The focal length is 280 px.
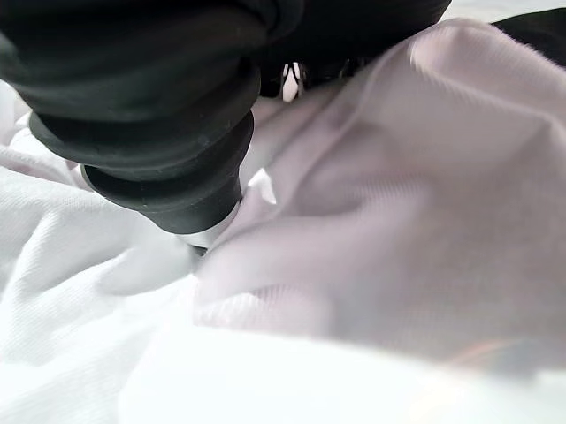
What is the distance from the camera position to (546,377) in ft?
0.249

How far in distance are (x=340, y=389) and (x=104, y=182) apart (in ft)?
0.286

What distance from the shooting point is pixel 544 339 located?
78 mm

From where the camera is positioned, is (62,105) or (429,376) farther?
(429,376)

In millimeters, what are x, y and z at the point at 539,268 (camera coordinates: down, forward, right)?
(13, 85, 81)

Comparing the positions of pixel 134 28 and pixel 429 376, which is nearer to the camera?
pixel 134 28

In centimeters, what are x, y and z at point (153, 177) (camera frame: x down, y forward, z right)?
(-1.1, 6.4, -2.7)

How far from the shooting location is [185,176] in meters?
0.064

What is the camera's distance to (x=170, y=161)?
60 mm

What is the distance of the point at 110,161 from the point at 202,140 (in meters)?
0.019

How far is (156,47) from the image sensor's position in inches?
1.72

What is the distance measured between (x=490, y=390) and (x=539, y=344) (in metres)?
0.019

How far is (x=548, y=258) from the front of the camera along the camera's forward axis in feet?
0.282

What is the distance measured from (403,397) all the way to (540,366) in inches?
1.46

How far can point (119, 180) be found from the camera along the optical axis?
0.065 metres

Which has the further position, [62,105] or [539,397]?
[539,397]

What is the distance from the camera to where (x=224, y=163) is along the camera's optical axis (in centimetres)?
6.5

